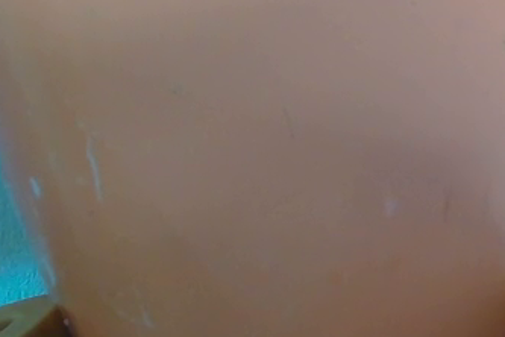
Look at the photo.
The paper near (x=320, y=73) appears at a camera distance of 93 millimeters.
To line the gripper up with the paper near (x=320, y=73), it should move 3 millimeters right and 35 millimeters up.
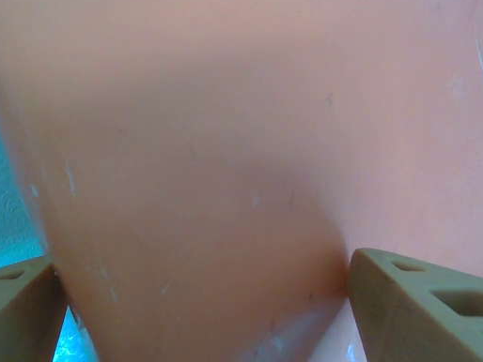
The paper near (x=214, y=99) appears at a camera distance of 91 millimeters.
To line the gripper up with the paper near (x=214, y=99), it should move 2 millimeters right and 40 millimeters up.
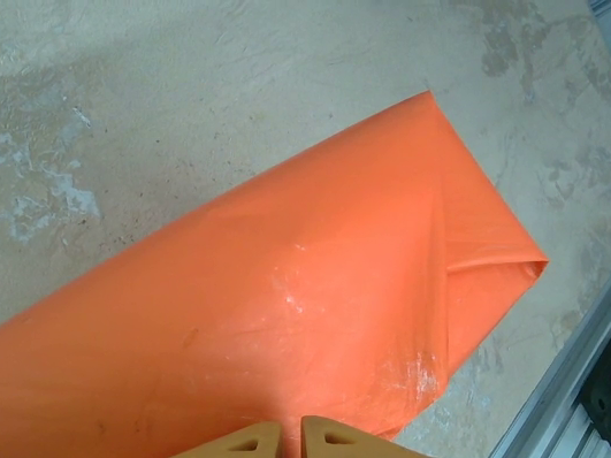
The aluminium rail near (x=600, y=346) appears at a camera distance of 418 millimeters.
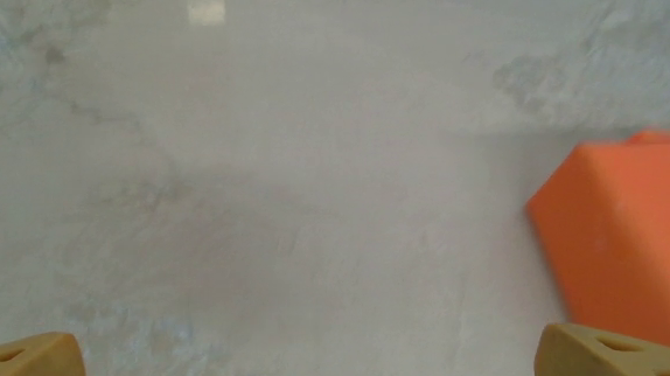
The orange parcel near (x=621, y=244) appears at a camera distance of 226 millimeters.
